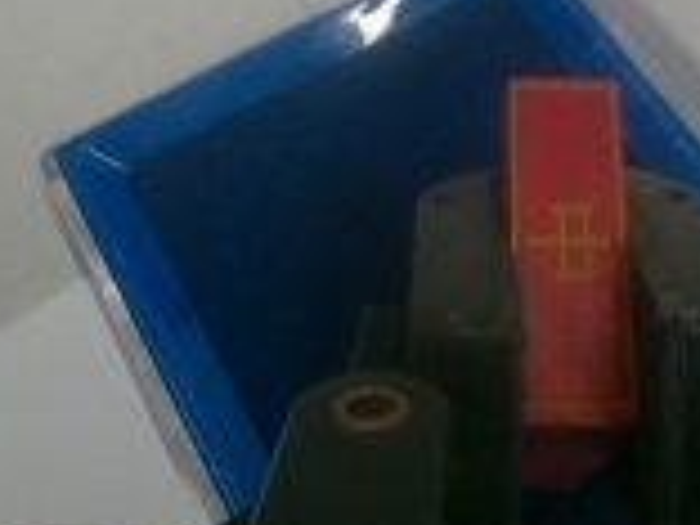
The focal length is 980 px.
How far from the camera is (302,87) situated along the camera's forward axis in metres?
0.15

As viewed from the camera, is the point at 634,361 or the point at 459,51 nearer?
the point at 634,361

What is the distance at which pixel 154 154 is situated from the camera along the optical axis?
0.15 m

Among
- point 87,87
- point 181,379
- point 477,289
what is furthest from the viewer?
point 87,87

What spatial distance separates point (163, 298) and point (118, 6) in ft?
0.22

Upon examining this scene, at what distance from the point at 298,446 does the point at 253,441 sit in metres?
0.06

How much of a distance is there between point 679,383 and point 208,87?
98mm

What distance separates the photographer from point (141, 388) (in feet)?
0.49

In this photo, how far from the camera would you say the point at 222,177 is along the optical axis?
0.480 ft

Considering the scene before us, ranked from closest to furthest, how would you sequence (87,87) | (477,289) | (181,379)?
1. (477,289)
2. (181,379)
3. (87,87)

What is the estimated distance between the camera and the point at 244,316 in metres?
0.14

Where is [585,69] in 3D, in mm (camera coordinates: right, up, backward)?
(36, 29, -145)

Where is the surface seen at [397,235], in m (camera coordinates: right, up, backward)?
(0.007, 0.004, -0.139)

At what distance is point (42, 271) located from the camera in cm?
16.2

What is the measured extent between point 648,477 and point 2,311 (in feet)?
0.37

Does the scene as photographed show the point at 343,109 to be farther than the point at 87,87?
No

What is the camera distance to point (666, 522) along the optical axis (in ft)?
0.25

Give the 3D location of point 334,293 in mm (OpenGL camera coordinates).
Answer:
(-2, -4, -137)

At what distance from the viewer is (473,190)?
105mm

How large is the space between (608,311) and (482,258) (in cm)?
1.2

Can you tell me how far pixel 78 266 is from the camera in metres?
0.16

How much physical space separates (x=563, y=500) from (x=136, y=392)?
0.228ft

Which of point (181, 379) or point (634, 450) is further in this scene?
point (181, 379)
